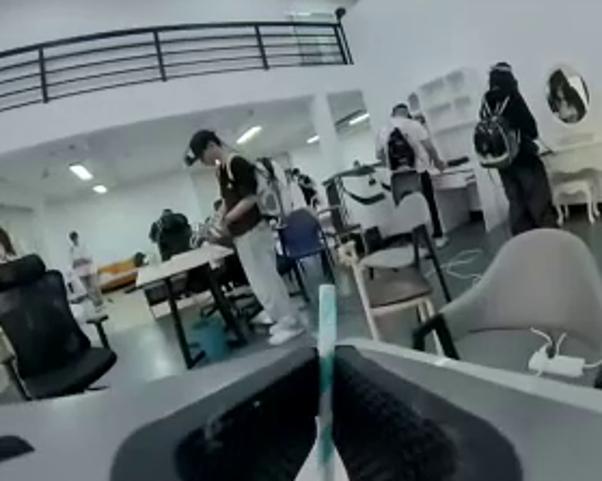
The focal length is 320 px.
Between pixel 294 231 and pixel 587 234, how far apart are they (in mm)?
2679

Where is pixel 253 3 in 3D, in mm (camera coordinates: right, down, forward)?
(-800, -3607, 4204)

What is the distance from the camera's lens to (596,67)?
79.30 inches

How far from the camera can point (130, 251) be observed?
725.6 cm

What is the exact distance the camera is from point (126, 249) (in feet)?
23.614

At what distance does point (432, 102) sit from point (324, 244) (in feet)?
7.465

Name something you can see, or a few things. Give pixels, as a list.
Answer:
- green-striped straw [326, 421]

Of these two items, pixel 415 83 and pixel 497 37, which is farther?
pixel 415 83

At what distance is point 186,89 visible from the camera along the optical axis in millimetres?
3756

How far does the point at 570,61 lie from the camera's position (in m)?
2.184

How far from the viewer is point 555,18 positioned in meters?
2.119

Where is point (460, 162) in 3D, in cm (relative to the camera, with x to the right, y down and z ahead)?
(198.3, -93.0, 367.8)

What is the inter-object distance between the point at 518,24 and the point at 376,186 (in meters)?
2.574

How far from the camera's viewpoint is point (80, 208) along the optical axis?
6.702m

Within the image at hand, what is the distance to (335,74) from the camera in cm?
466.9

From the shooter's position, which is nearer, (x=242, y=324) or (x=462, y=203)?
(x=242, y=324)

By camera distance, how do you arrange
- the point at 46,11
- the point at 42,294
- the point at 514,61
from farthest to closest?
the point at 46,11, the point at 514,61, the point at 42,294

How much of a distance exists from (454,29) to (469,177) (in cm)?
182.0
